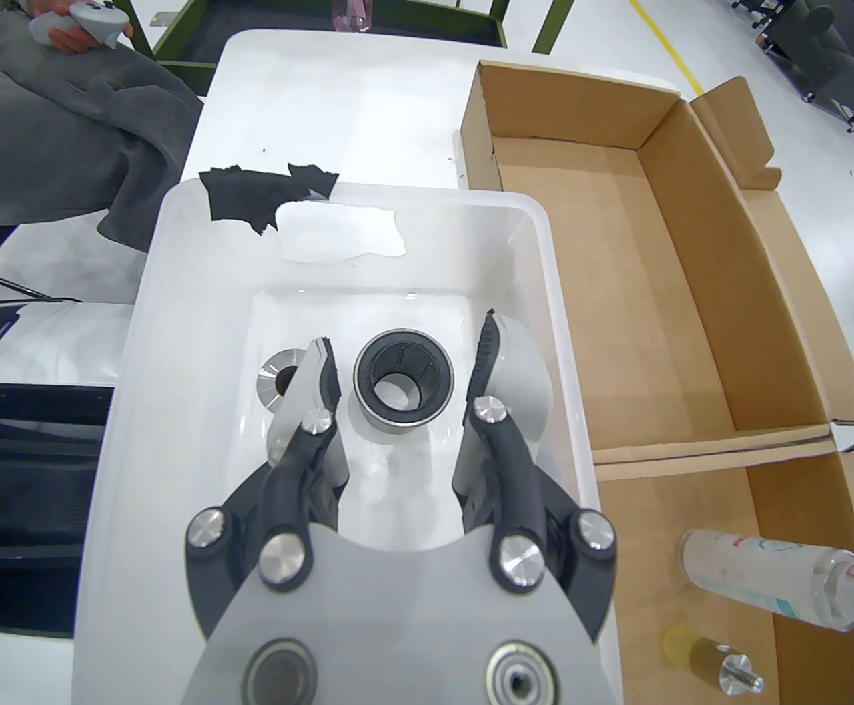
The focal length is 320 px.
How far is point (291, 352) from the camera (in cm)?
18.1
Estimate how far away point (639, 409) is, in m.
0.243
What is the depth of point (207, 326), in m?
0.205
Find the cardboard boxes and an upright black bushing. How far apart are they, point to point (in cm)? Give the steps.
Cardboard boxes: at (667, 281), depth: about 28.5 cm
Upright black bushing: at (437, 387), depth: about 16.5 cm
Difference across the image: about 23.9 cm
Depth difference = 28.5 - 16.5 = 12.0 cm
Straight-line distance = sqrt(difference across the image^2 + depth difference^2) = sqrt(23.9^2 + 12.0^2) = 26.7 cm
